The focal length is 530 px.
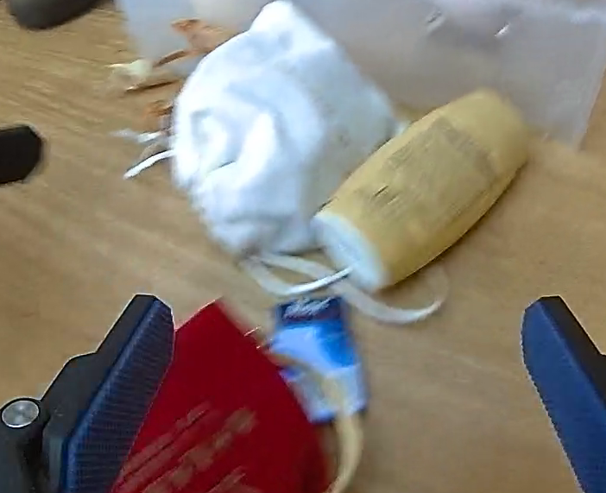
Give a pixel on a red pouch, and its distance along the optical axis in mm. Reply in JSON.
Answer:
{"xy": [215, 467], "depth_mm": 129}

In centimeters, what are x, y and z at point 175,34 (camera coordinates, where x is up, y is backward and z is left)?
(11.2, -26.6, 7.0)

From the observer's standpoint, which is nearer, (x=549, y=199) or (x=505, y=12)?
(x=505, y=12)

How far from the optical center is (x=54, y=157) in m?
0.267

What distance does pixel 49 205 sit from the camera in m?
0.247

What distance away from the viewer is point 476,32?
20.4 cm

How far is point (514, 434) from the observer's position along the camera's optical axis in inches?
6.47

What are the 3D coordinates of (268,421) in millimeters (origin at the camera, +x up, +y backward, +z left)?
(-48, -140, 10)

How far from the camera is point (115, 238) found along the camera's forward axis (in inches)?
9.12

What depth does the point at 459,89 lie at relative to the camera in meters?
0.236

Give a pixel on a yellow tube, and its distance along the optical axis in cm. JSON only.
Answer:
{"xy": [427, 189], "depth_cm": 19.5}

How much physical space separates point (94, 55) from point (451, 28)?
235 mm

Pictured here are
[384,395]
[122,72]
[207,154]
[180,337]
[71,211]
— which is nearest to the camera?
[180,337]

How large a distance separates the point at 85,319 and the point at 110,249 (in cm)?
3.6

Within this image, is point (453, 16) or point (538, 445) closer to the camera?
point (538, 445)

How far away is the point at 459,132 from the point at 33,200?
0.210 meters

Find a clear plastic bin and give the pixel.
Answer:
(560, 77)

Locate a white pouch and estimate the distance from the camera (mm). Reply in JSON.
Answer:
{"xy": [280, 121], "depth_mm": 197}

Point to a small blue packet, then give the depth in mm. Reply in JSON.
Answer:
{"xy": [315, 350], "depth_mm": 185}

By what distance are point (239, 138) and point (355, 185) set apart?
0.154 ft

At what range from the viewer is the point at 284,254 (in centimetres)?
21.4

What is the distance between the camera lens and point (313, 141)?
0.199 metres
